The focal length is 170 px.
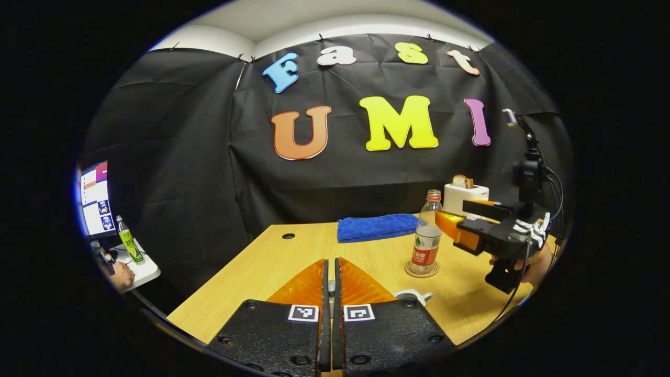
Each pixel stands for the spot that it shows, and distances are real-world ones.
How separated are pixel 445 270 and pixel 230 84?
137.0 cm

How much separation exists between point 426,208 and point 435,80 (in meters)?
0.838

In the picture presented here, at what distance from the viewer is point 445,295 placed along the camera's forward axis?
0.212 meters

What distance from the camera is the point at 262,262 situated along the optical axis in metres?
0.421

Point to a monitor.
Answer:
[95, 198]

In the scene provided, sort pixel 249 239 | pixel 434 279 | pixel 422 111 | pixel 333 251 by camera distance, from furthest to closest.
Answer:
pixel 249 239 > pixel 422 111 > pixel 333 251 > pixel 434 279

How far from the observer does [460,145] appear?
58.9 centimetres

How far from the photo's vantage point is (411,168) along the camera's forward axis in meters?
0.652

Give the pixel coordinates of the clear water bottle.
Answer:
[425,238]

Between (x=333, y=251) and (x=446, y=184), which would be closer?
(x=333, y=251)

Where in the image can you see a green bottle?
(128, 240)

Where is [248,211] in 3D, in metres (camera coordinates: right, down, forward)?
(-0.436, 0.126, 0.785)

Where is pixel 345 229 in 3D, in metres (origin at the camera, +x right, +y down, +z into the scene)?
(0.046, 0.157, 0.582)

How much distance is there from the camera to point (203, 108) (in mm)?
565

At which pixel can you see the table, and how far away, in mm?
(261, 267), 395 mm

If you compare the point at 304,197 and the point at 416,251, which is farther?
the point at 304,197

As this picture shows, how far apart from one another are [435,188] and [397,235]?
12.89 inches

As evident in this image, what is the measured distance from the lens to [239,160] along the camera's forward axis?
76.7 cm

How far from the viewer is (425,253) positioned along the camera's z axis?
292mm

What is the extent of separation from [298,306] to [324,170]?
0.665 m

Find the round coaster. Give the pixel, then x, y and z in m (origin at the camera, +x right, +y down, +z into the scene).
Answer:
(422, 275), at (0.203, 0.221, 0.296)

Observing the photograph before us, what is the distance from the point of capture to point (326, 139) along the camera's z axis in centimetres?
71.3
